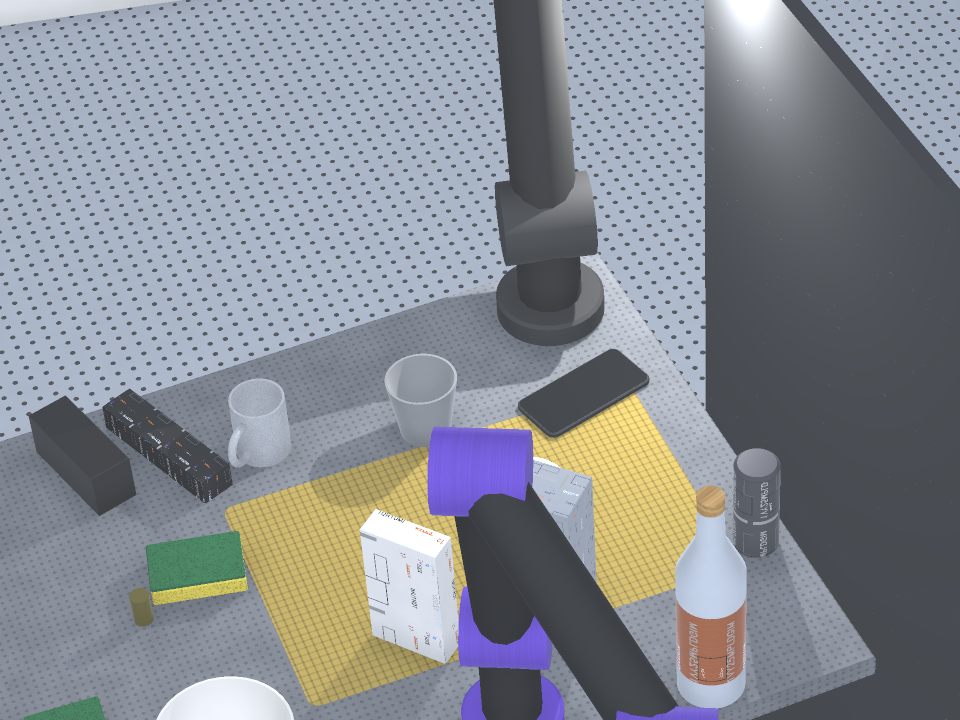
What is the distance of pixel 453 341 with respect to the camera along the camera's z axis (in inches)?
146.56

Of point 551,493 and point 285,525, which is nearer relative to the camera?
point 551,493

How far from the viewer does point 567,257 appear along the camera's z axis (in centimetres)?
364.4

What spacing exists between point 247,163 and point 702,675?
7.808 feet

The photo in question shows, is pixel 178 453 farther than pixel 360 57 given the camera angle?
No

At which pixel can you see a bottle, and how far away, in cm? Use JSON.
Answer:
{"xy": [710, 610], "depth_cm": 316.4}

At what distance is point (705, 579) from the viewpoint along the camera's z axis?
3.143m

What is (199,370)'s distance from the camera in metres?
5.031

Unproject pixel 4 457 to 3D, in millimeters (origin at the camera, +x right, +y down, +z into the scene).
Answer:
(-578, 119, 3619)

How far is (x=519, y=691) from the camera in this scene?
3184mm

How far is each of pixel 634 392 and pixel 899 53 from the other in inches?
82.06

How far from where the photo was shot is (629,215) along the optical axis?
5.255 meters

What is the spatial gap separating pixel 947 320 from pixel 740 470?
292mm

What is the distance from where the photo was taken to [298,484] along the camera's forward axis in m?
3.559

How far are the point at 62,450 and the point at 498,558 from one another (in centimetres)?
86.8

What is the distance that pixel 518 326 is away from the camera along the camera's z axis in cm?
369.6

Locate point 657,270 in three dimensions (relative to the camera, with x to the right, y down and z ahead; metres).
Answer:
(0.307, -0.155, 5.147)

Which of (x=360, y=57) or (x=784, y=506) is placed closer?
(x=784, y=506)

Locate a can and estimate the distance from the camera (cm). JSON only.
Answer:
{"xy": [756, 502], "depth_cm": 336.4}
